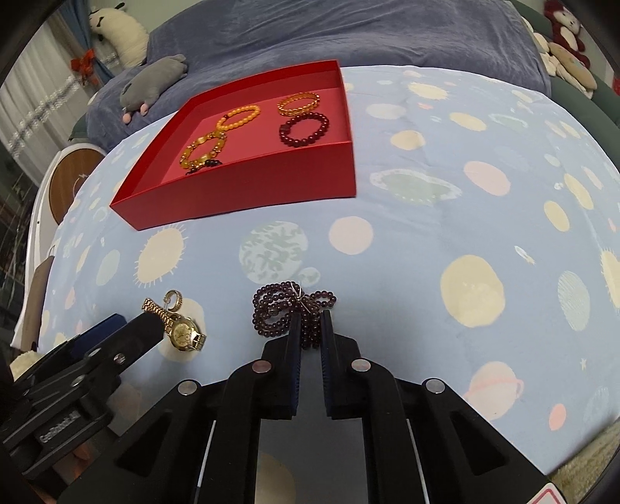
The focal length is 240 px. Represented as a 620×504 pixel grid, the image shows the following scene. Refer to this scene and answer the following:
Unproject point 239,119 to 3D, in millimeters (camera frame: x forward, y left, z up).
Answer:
(287, 102, 200)

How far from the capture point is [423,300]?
127 mm

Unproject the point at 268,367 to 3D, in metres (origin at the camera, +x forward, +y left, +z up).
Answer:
(0.075, 0.014, -0.036)

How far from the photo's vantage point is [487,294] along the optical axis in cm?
11.8

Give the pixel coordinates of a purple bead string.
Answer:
[288,306]

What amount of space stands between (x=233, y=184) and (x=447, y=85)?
0.36m

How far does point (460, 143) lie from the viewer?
0.608 ft

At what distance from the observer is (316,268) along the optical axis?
5.97 inches

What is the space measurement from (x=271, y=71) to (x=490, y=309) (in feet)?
1.22

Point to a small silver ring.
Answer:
[174, 299]

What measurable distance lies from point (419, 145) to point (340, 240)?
130mm

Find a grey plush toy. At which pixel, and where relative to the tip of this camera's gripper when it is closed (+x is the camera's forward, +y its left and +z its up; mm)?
(153,83), offset (587, 753, 883)

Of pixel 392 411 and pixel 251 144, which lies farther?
pixel 251 144

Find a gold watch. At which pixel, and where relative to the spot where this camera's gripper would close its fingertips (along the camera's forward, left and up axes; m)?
[178, 328], offset (0.013, 0.091, -0.009)

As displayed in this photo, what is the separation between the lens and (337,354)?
86 mm

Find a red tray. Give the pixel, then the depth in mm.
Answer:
[248, 186], 166 mm

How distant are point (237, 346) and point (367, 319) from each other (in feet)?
0.26

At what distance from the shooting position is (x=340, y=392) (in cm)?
6.8

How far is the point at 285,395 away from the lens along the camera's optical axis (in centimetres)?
6.7

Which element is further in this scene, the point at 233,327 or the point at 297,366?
the point at 233,327

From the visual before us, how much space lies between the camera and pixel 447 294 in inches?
4.93

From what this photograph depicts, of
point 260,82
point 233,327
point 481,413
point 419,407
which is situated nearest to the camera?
point 419,407
